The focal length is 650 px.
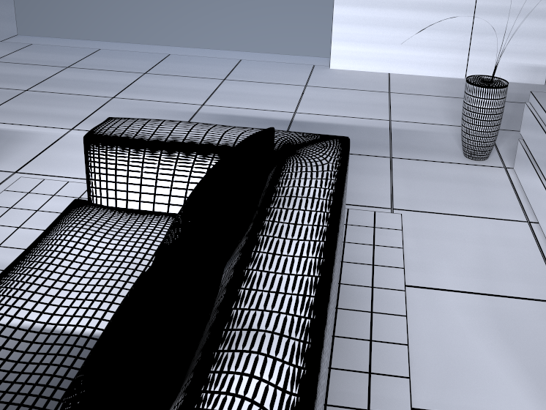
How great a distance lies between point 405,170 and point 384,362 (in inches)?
58.4

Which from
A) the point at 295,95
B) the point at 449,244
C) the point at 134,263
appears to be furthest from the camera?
the point at 295,95

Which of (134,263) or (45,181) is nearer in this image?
(134,263)

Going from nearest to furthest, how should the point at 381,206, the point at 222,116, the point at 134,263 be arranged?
1. the point at 134,263
2. the point at 381,206
3. the point at 222,116

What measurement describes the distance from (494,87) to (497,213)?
70 centimetres

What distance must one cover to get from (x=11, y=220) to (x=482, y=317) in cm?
190

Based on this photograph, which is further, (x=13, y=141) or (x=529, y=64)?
(x=529, y=64)

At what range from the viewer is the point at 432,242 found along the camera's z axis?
105 inches

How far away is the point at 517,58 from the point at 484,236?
2.57 metres

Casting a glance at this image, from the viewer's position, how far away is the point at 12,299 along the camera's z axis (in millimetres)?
1749

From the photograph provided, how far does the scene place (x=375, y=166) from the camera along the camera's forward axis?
3.35 m

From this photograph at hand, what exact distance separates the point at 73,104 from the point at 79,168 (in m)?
1.02

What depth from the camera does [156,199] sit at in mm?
2205

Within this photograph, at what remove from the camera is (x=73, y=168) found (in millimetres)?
3235

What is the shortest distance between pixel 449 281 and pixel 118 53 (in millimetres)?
3733

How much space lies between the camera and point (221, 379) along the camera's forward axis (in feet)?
3.81

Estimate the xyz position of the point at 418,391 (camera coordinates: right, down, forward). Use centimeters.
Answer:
(42, 53, 193)

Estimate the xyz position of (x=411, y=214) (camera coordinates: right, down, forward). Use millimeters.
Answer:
(620, 43, 2889)

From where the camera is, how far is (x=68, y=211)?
2.19 metres

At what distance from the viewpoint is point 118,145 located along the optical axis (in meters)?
2.14

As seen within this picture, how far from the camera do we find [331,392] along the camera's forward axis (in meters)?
1.92

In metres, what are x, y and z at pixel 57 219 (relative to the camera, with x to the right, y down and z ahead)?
(-0.70, 0.04, 2.15)

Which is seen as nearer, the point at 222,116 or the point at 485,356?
the point at 485,356
